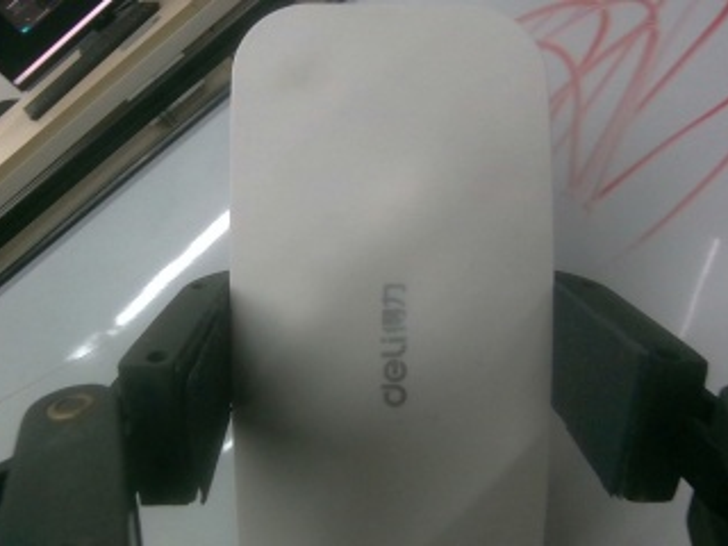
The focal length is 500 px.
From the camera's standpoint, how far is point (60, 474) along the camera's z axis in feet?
0.174

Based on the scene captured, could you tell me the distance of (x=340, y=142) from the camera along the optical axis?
94mm

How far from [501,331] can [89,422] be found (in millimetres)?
70

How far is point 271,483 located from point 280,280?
0.124 feet

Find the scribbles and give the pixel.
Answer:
(656, 112)

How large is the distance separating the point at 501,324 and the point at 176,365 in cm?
5.8

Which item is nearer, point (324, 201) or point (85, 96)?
point (324, 201)

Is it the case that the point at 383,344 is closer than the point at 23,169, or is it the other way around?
the point at 383,344

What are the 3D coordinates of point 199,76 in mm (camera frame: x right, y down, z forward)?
(-393, -469, 1155)

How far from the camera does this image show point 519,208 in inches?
3.75

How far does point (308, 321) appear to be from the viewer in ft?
0.301

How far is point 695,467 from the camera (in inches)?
2.76

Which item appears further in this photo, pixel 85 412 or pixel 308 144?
pixel 308 144

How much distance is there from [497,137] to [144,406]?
3.02 inches

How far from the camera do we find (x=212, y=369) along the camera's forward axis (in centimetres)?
8.0

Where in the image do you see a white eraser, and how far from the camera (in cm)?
(394, 249), 9.3 cm

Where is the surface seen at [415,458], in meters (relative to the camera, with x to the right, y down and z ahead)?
(0.009, 0.035, 0.092)

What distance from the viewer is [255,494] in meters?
0.091

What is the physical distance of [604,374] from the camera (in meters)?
0.079
